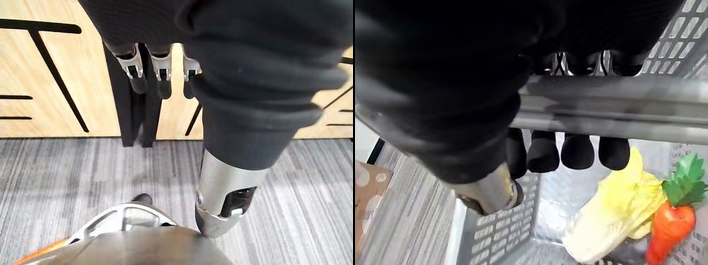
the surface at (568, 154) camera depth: 12 cm
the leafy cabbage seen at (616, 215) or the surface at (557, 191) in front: the leafy cabbage seen at (616, 215)
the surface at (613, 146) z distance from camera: 11 cm
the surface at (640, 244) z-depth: 29 cm
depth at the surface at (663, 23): 7 cm
